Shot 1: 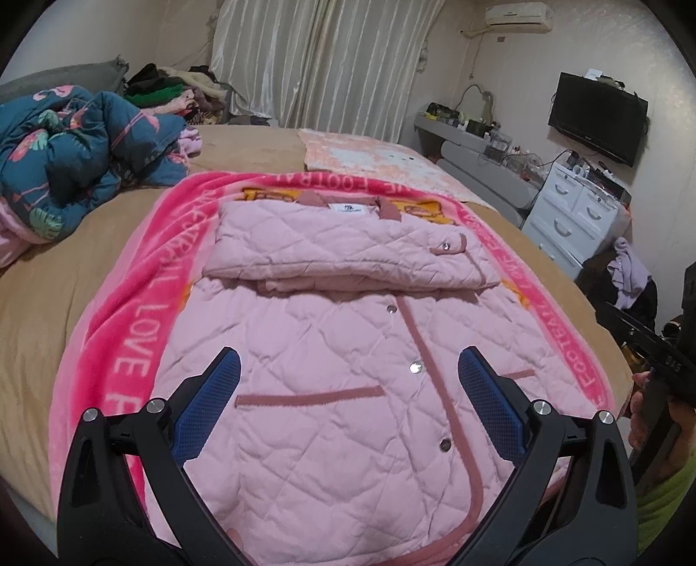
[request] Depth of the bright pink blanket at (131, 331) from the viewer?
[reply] 26.1 cm
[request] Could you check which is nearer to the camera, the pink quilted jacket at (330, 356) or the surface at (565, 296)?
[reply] the pink quilted jacket at (330, 356)
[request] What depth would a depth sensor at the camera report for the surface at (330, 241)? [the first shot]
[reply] 38.0 cm
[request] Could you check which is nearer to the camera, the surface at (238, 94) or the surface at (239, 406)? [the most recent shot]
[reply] the surface at (239, 406)
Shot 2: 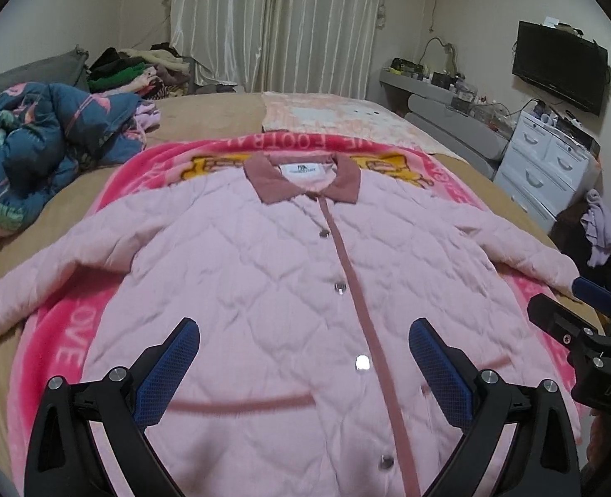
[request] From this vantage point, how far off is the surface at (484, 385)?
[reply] 5.7 cm
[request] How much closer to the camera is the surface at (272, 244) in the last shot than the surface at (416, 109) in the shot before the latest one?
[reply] 220.6 cm
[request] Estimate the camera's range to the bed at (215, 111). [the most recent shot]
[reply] 101.2 cm
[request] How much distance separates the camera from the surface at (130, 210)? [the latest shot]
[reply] 34.7 cm
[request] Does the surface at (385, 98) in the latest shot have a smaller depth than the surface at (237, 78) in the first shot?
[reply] no
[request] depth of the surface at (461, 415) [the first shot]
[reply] 24.3 cm
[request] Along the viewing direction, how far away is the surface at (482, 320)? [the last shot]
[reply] 26.6 cm
